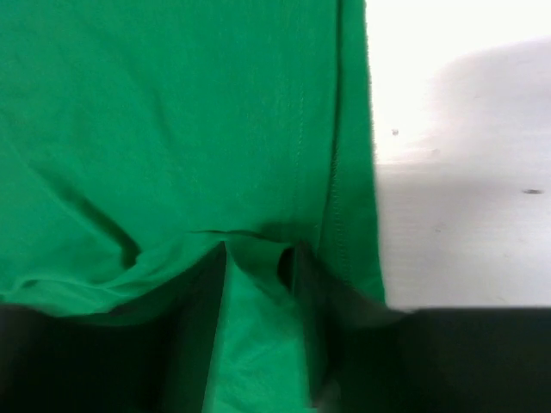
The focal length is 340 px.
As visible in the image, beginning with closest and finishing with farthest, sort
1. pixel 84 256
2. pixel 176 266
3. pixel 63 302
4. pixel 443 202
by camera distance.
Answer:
pixel 443 202 → pixel 176 266 → pixel 84 256 → pixel 63 302

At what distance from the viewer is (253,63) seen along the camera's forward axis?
0.445ft

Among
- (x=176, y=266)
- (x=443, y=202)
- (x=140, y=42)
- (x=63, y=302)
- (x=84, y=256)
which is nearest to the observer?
(x=443, y=202)

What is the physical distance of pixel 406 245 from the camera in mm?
143

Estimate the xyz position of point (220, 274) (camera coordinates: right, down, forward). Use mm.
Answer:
(-19, 22, 116)

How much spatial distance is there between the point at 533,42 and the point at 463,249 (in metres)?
0.074

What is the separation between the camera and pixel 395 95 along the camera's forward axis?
122 millimetres

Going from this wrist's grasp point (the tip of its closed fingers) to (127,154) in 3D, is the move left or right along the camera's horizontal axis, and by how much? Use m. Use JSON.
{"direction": "left", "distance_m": 0.072}

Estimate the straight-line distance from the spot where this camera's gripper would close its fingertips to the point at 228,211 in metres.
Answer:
0.029

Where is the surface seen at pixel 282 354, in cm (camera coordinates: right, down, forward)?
(0.4, 8.4, 19.7)

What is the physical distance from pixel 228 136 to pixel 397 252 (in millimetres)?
90

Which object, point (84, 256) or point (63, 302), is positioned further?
point (63, 302)

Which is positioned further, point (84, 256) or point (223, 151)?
point (84, 256)

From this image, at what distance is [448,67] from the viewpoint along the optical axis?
11.3cm

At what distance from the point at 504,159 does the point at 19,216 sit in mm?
296

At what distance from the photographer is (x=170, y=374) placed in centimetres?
6.2

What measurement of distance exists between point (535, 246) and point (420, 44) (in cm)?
8.5

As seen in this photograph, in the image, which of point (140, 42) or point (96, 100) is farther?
point (96, 100)

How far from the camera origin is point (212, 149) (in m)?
0.157

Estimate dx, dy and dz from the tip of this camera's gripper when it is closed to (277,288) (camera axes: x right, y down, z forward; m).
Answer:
(0.007, 0.022, 0.022)

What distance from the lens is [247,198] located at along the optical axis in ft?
0.523

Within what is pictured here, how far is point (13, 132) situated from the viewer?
0.206 meters

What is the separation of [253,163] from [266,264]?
50 millimetres

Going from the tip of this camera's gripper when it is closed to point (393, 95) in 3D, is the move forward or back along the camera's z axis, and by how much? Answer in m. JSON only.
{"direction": "back", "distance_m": 0.027}

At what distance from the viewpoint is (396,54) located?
0.117m

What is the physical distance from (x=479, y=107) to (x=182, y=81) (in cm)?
11.9

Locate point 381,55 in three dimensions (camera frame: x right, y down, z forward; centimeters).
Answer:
(3.8, -5.6, 11.9)
